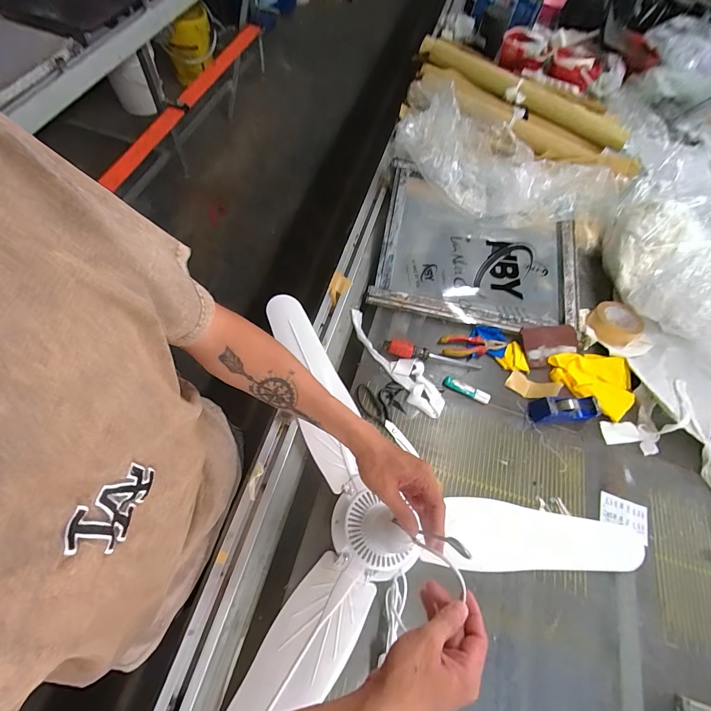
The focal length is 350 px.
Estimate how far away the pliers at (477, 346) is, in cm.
83.9
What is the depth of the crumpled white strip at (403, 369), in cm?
79.9
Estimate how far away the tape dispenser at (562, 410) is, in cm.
77.1
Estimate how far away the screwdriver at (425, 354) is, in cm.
80.7
